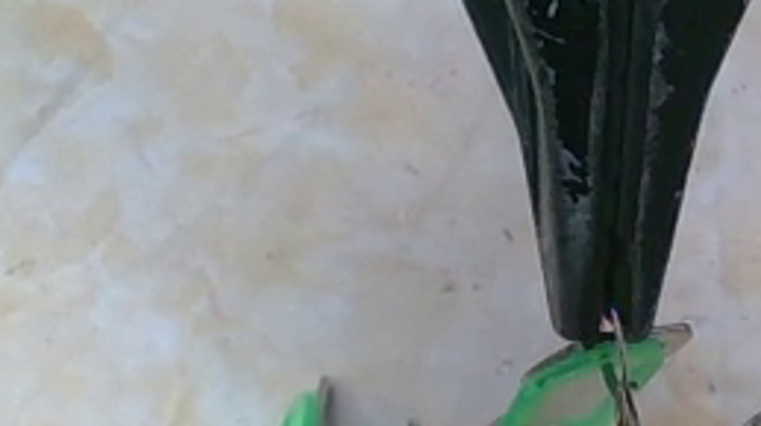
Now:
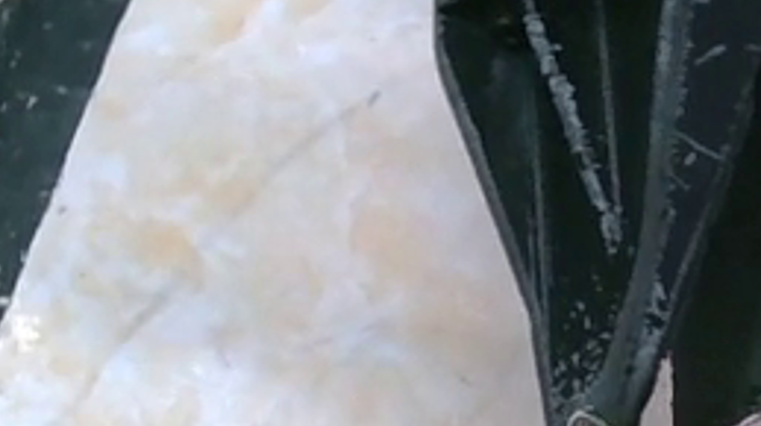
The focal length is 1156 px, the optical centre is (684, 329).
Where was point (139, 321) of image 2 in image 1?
[43, 116]
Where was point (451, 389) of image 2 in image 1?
[396, 178]
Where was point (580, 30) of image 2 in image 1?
moved
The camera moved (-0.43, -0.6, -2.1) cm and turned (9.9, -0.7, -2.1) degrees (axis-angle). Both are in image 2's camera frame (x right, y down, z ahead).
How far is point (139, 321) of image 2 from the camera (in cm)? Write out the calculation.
In image 1: (43, 116)
Lens distortion: too large to triangulate
Depth ≈ 27.5 cm
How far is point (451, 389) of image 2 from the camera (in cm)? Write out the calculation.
In image 1: (396, 178)
Lens distortion: small
With the camera's turn undone = (396, 178) rotated by (-9.9, 0.7, 2.1) degrees = (415, 369)
Parallax in x = 415 − 451 = -36 px
Pixels from centre = 415 − 684 = -269 px
Depth = (focal length × move right − pixels from centre × move ahead) ÷ parallax = (1156 × (-0.43) − (-269) × (-2.1)) ÷ (-36) = (-497.08 − 564.9) ÷ (-36) = -1061.98 ÷ (-36) = 29.5 cm
